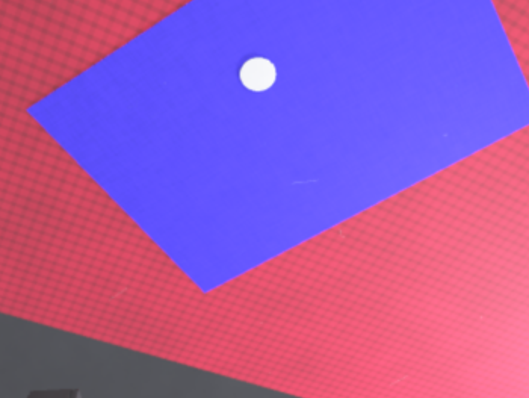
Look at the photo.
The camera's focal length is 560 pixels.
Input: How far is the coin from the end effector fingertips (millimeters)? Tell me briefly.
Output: roughly 302 mm
